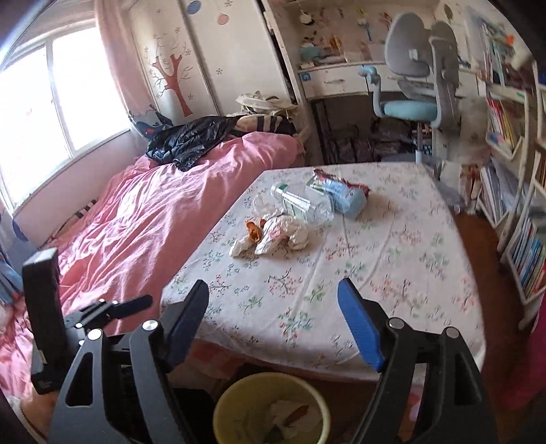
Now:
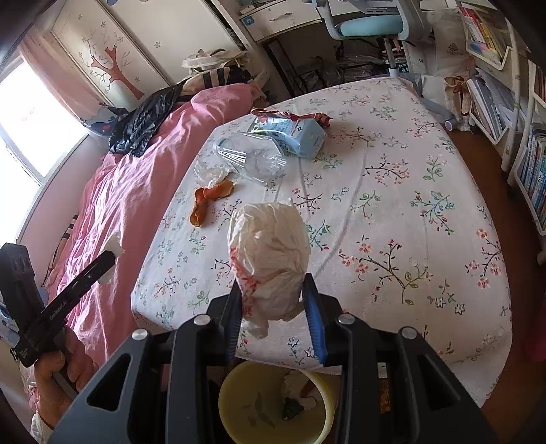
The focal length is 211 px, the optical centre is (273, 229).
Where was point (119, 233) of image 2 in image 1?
[162, 231]
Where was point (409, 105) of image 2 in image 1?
[428, 190]
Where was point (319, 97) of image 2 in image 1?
[360, 170]
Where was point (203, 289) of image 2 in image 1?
[255, 295]
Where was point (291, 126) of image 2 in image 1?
[345, 191]
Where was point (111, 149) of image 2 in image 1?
[148, 153]
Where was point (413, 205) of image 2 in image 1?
[421, 259]
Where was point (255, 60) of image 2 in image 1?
[302, 116]
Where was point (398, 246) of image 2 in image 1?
[409, 283]
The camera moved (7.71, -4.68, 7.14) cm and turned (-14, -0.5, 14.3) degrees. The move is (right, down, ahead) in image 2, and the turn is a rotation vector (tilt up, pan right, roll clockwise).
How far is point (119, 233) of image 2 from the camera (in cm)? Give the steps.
In image 1: (162, 231)
Lens distortion: too large to triangulate
Depth ≈ 36.8 cm
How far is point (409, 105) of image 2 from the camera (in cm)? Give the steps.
In image 1: (428, 190)
Lens distortion: too large to triangulate
Depth ≈ 24.6 cm
